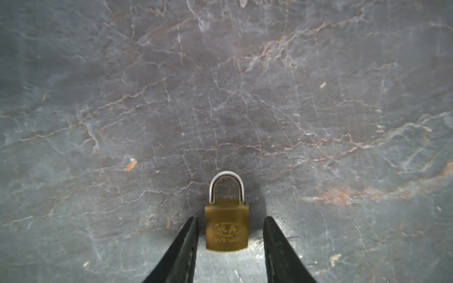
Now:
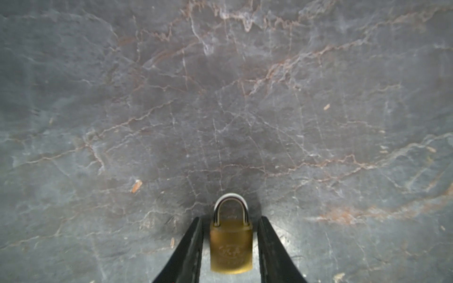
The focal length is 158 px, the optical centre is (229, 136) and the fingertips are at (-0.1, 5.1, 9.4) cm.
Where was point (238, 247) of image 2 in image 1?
[234, 225]
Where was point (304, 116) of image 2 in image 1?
[300, 94]
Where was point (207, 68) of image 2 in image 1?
[203, 45]
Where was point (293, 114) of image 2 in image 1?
[289, 92]
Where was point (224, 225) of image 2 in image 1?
[219, 203]
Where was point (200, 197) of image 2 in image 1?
[196, 177]
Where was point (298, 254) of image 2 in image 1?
[295, 235]
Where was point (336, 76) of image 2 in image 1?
[332, 54]
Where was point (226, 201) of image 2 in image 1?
[222, 180]
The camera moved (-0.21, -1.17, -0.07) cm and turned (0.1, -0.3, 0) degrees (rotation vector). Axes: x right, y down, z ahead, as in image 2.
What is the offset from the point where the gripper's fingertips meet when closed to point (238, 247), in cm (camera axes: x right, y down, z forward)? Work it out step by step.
In image 1: (234, 225)
Lens distortion: small
Corrected for the turn = (234, 225) rotated by (-0.1, 0.3, 0) degrees = (235, 225)
Disparity in y = 225 - 247 = -22 px
Pixels from centre = 225 - 136 = 89 px
Depth = (focal length · move down - pixels from centre · move ahead) / disparity = (158 · (-1.17) - 89 · (-0.07)) / (-22) = (-184.86 - (-6.23)) / (-22) = -178.63 / (-22) = 8.1 cm
Right of the camera ≈ 0.5 cm
Down from the camera ≈ 5.3 cm
Offset = (right, down, depth) - fingertips = (0.5, 5.3, 8.1) - (-0.1, 5.1, 9.4) = (0.6, 0.2, -1.3) cm
Would the fingertips close on that exact spot? yes
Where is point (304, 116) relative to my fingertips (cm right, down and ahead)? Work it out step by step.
In image 1: (300, 94)
Lens distortion: small, but non-square pixels can throw off triangulation
Estimated depth ≈ 9.3 cm
Right of the camera = (x - centre x) · depth / focal length = (304 - 229) · 9.3 / 158 = 4.4 cm
Down from the camera = (y - centre y) · depth / focal length = (116 - 136) · 9.3 / 158 = -1.2 cm
Offset = (right, down, depth) - fingertips = (4.4, -1.2, 9.3) - (-0.1, 5.1, 9.4) = (4.5, -6.3, -0.1) cm
Would the fingertips close on that exact spot? no
